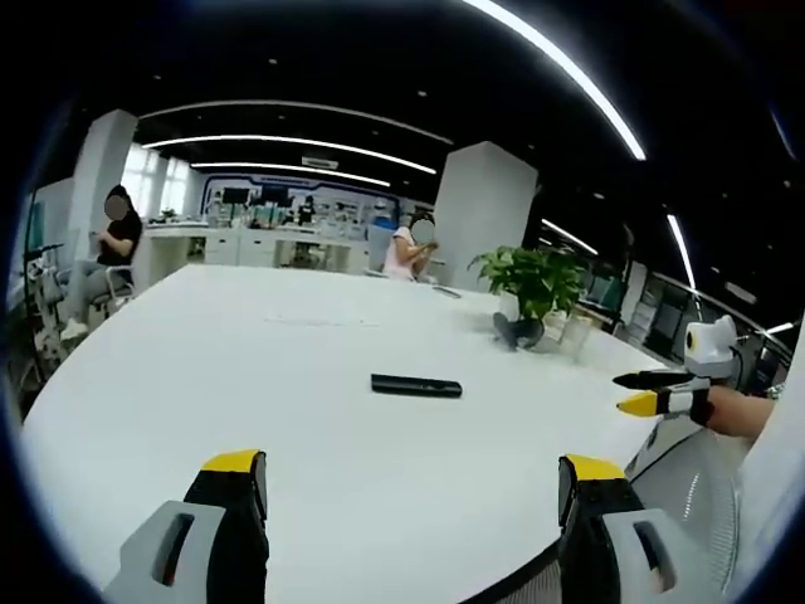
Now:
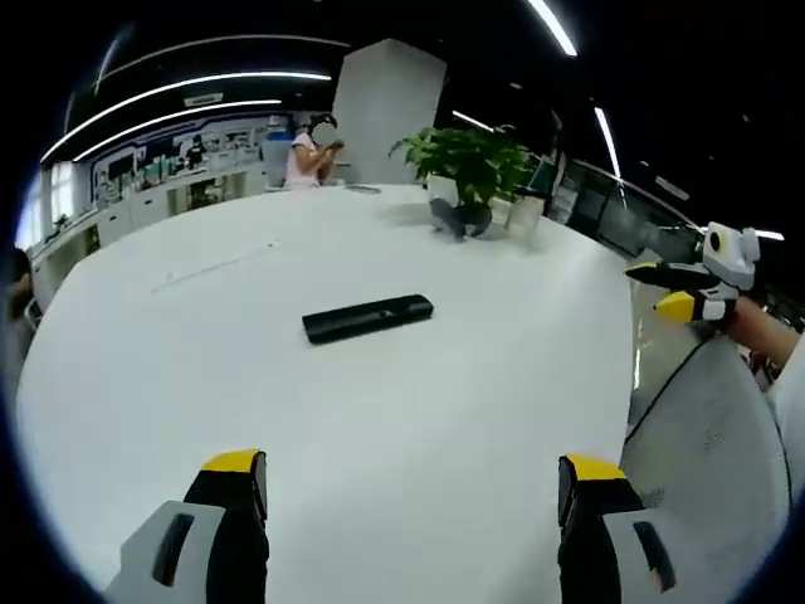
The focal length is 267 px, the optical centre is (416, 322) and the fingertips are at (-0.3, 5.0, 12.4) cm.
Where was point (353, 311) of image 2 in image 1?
[407, 380]
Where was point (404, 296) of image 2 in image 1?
[446, 380]
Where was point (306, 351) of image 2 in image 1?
[366, 395]
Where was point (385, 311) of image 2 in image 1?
[428, 385]
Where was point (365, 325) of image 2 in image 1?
[412, 390]
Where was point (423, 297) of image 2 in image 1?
[458, 384]
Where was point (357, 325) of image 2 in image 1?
[407, 388]
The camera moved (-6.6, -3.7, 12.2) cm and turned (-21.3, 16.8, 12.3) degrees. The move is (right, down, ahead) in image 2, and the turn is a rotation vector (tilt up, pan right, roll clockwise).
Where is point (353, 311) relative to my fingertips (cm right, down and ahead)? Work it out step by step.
Same point in image 1: (407, 380)
Lens distortion: too large to triangulate
Depth ≈ 29.0 cm
Right of the camera ≈ -7.0 cm
Down from the camera ≈ -1.2 cm
From the fingertips = (right, down, depth) − fingertips = (-7.0, -1.2, 29.0) − (-0.3, 5.0, 12.4) = (-6.7, -6.2, 16.6) cm
Between the fingers? no
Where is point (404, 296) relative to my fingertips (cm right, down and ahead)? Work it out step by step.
Same point in image 1: (446, 380)
Lens distortion: small
Corrected for the turn = (446, 380) rotated by (21.3, -16.8, -12.3) degrees = (368, 280)
Disparity in x = 368 − 404 = -36 px
Pixels from centre = 368 − 416 = -48 px
Depth = (focal length × move right − pixels from centre × move ahead) / disparity = (267 × (-6.6) − (-48) × 12.2) / (-36) = (-1762.2 − (-585.6)) / (-36) = -1176.6 / (-36) = 32.7 cm
Right of the camera = (x − centre x) × depth / focal length = (404 − 416) × 32.7 / 267 = -1.5 cm
Down from the camera = (y − centre y) × depth / focal length = (296 − 322) × 32.7 / 267 = -3.2 cm
From the fingertips = (right, down, depth) − fingertips = (-1.5, -3.2, 32.7) − (-0.3, 5.0, 12.4) = (-1.2, -8.2, 20.3) cm
Between the fingers? no
